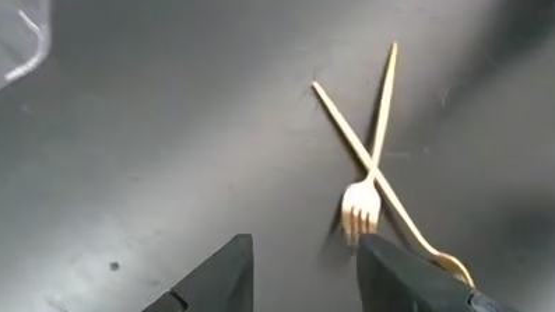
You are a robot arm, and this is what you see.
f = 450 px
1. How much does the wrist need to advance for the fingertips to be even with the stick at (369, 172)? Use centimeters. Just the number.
21.8
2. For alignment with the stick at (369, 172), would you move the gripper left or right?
right
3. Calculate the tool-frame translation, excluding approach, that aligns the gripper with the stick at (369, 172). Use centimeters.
right: 6.5 and down: 5.6
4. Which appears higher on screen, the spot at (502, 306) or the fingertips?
the fingertips
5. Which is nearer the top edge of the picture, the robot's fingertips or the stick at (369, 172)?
the stick at (369, 172)
